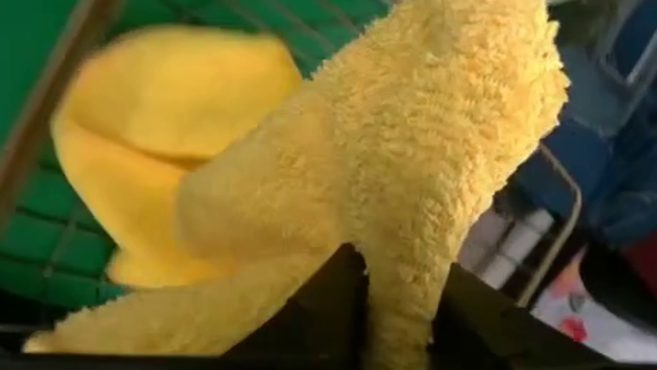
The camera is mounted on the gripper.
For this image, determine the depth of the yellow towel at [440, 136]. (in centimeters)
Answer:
~8.6 cm.
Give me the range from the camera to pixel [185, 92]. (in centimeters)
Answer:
~20.3 cm.
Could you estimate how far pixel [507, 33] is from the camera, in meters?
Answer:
~0.088 m.
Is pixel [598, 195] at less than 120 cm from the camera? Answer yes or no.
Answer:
Yes.
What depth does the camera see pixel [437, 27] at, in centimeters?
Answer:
~9.0 cm.
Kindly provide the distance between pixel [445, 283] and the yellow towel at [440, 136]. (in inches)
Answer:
~1.1 in.
